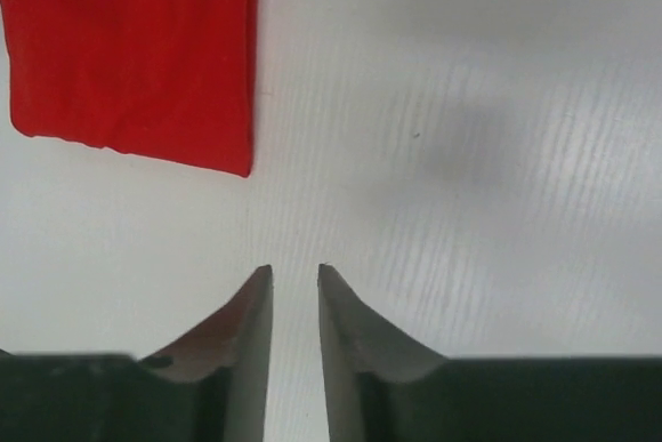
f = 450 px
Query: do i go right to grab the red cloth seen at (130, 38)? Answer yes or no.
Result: no
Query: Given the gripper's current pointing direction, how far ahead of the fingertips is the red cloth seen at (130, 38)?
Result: 5.7 in
